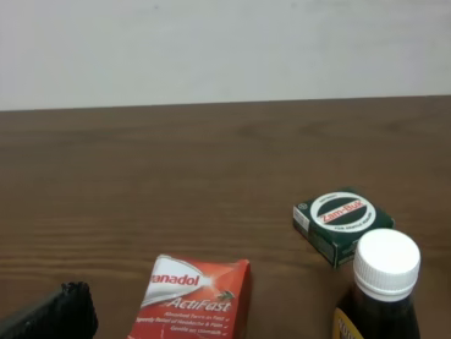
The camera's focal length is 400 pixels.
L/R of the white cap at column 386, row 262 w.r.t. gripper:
right
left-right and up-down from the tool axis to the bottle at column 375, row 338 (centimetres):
5 to the right and 9 down
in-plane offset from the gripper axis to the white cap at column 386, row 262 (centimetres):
5 to the right and 5 down
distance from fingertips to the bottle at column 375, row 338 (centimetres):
13
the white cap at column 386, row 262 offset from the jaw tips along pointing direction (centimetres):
7
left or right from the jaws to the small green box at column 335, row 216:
right
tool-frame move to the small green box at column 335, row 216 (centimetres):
6 to the right, 12 down and 22 forward
